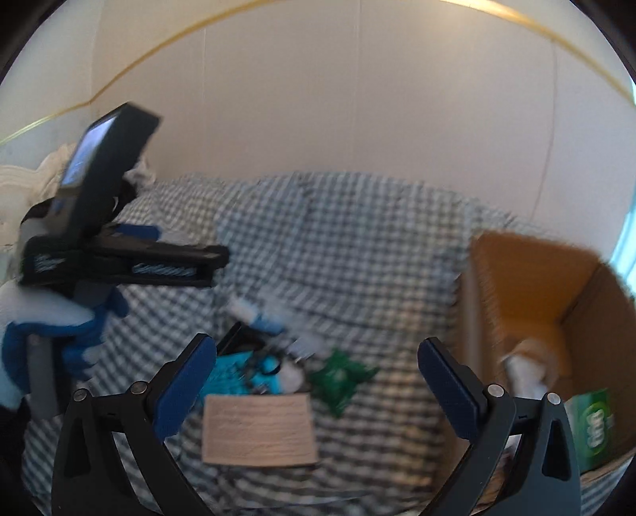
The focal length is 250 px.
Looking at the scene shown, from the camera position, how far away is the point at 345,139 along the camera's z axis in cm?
43.6

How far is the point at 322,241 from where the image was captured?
0.408 m

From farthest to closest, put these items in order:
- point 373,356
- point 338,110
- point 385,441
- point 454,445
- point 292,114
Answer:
point 292,114, point 338,110, point 373,356, point 385,441, point 454,445

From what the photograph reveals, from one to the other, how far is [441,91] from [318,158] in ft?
0.940

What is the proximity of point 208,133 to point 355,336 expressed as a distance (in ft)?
1.947

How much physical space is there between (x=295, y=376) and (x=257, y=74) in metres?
0.576

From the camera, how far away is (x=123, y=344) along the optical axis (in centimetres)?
20.8

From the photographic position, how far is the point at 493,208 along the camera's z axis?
13.77 inches

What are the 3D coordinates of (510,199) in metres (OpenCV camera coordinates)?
(0.383, -0.131, 0.361)

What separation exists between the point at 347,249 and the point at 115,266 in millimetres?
338

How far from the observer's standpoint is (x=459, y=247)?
0.343 m

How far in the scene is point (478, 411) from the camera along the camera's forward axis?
55 millimetres

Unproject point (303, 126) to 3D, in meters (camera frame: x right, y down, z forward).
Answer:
(-0.029, -0.289, 0.448)

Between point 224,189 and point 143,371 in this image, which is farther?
point 224,189

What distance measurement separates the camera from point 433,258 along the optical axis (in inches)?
13.96

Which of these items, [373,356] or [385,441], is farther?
[373,356]

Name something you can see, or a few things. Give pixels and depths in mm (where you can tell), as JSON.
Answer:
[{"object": "pale wooden block", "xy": [258, 431], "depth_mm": 180}, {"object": "teal card", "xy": [230, 375], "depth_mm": 239}, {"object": "cardboard box", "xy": [528, 302]}, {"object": "green packet", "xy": [341, 376], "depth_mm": 255}]

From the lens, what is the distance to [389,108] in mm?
371
